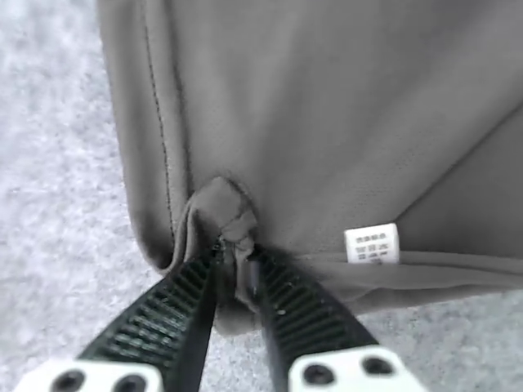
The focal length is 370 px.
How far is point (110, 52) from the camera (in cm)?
10.4
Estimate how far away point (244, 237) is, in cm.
11.9
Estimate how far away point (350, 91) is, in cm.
10.6
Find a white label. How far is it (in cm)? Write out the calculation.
Pixel: (373, 242)
Edges: (345, 248), (398, 242)
Size in pixels = √((398 - 345)² + (248 - 242)²) = 53 px
True size ≈ 1.7 cm
Distance = focal length · true size / size in pixels = 370 · 1.7 / 53 = 11.9 cm
